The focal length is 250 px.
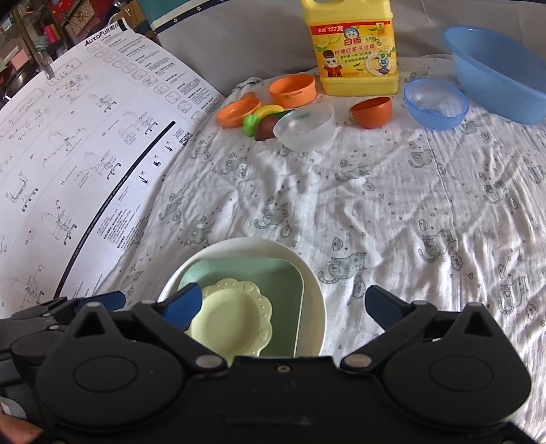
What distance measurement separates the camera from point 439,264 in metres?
0.210

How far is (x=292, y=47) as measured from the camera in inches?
19.81

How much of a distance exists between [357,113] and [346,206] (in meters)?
0.150

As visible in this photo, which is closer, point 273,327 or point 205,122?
point 273,327

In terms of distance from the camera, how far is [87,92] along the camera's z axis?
0.405 metres

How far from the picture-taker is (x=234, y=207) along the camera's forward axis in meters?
0.336

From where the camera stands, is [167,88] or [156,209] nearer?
[156,209]

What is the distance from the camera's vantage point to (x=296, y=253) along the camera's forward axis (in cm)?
24.1

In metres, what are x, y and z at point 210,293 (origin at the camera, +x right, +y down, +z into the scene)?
(-0.076, 0.071, 0.253)

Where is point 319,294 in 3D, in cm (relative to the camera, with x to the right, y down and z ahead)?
(3.2, 5.8, 21.0)

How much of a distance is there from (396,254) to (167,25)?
0.814 metres

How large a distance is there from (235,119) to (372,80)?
261 millimetres

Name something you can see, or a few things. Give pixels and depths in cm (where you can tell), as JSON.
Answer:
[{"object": "smaller blue bowl", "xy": [434, 104], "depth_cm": 34.0}, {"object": "big blue basin", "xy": [494, 68]}, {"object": "clear bowl", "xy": [303, 128]}, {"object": "instruction sheet", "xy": [85, 153], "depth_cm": 38.5}, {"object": "small dark orange bowl", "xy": [371, 111], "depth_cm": 31.0}, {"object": "yellow detergent jug", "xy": [355, 51], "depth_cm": 34.3}]

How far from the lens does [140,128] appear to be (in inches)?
18.47

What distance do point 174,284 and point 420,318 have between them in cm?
26.3

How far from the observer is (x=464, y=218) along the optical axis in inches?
8.97

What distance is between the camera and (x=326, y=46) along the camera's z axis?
35.4 cm

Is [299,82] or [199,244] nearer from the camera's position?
[199,244]
